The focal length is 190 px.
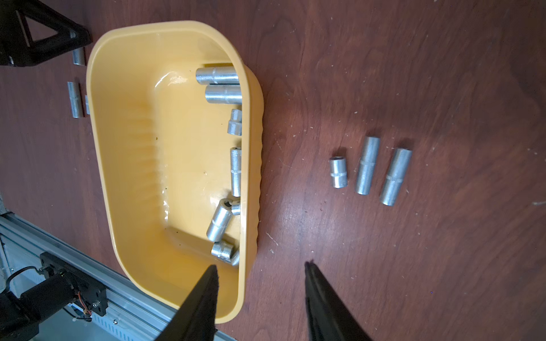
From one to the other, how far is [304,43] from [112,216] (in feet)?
0.84

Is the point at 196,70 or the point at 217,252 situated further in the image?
the point at 217,252

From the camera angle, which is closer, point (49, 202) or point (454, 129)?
point (454, 129)

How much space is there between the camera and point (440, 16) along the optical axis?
0.428 ft

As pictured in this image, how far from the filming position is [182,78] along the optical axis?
8.14 inches

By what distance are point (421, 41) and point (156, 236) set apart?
329 millimetres

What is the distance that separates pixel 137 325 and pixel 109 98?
390 mm

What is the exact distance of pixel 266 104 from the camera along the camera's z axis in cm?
18.6

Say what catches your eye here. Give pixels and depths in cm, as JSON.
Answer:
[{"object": "yellow storage box", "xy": [133, 147], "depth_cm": 21.7}]

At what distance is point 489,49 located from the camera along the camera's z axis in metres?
0.13

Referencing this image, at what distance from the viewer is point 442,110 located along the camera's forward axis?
14.1cm

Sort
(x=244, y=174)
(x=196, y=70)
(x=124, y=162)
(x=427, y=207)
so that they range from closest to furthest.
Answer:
(x=244, y=174)
(x=427, y=207)
(x=196, y=70)
(x=124, y=162)

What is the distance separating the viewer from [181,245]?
258mm

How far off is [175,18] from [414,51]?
22.0 centimetres

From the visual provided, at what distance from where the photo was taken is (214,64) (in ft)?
0.62

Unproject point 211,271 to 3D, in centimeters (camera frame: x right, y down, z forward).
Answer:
(-2.5, 4.4, 8.8)

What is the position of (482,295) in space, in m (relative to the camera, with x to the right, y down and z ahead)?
(0.180, 0.098, 0.159)

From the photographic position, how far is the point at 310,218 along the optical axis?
0.641 feet
